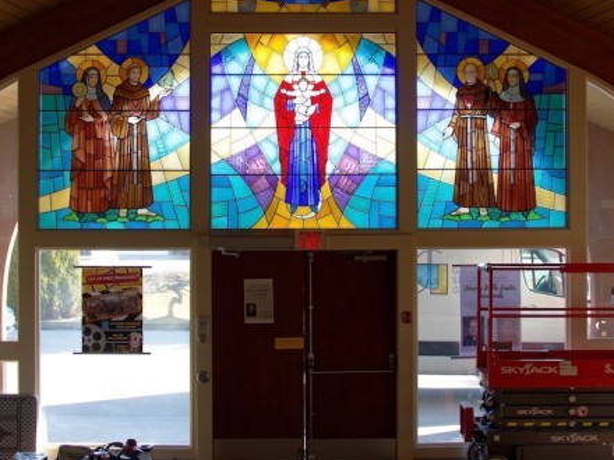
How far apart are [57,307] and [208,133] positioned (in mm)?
2081

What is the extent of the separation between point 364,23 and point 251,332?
2.99m

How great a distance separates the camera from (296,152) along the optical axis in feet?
27.8

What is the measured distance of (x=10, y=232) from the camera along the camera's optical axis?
335 inches

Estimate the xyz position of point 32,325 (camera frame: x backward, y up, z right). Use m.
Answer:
(-8.40, -0.85, -2.45)

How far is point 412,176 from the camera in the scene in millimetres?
8451

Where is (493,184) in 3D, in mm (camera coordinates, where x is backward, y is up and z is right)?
(-8511, 412, 1693)

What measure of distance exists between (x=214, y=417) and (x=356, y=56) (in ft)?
11.5

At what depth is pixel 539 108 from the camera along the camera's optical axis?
8.51 meters

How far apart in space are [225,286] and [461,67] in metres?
2.92

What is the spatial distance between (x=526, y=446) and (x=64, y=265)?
14.2 feet

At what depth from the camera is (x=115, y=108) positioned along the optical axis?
8.45 metres

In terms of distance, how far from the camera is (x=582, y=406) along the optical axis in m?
7.68

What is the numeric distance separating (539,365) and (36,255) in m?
4.49

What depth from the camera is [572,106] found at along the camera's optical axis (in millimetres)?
8459

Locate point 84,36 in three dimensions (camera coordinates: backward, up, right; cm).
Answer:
(-841, 174, -200)

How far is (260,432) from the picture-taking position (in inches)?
336

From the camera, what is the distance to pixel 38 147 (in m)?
8.45
